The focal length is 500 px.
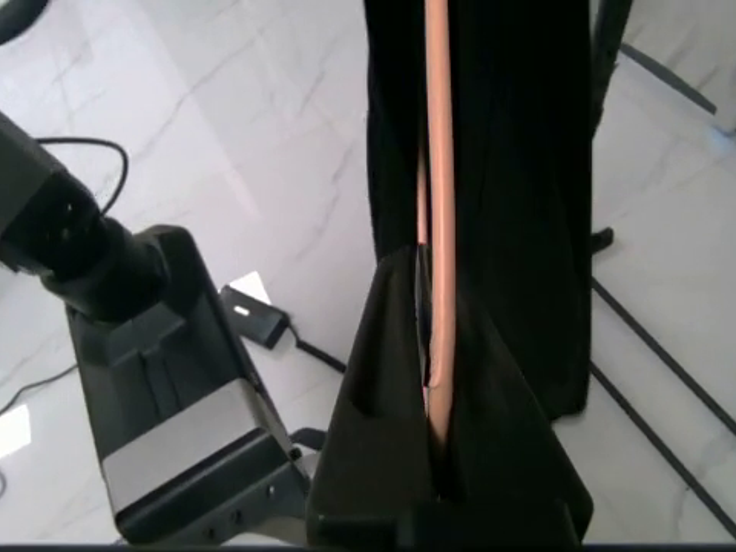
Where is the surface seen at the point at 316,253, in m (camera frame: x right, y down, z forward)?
(-0.144, -0.062, 1.402)

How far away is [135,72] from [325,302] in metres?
1.41

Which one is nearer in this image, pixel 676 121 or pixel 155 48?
pixel 676 121

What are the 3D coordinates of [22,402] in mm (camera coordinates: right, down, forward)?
(-920, 337, 1315)

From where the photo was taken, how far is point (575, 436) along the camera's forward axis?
1.04 meters

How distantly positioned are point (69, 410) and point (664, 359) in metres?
1.45

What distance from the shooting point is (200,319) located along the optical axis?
488mm

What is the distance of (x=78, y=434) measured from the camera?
48.66 inches

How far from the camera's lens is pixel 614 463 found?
1.01 meters

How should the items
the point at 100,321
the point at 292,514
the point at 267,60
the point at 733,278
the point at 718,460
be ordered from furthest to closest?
the point at 267,60 > the point at 733,278 > the point at 718,460 > the point at 100,321 > the point at 292,514

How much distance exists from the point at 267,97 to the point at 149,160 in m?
0.47

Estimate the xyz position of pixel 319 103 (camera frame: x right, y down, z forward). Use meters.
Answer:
(-0.165, -0.594, 1.709)

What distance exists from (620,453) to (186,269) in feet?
3.10

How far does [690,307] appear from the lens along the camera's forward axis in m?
1.14

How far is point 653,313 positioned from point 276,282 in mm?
953

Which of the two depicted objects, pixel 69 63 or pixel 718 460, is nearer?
pixel 718 460

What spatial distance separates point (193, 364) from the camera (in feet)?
1.53

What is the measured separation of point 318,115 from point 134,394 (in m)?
1.39

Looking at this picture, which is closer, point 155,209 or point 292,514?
point 292,514

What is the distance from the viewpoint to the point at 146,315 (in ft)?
1.60

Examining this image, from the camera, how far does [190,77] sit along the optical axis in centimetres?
192.2

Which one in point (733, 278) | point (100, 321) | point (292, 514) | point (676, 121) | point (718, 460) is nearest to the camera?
point (292, 514)

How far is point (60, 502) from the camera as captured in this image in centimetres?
116.0
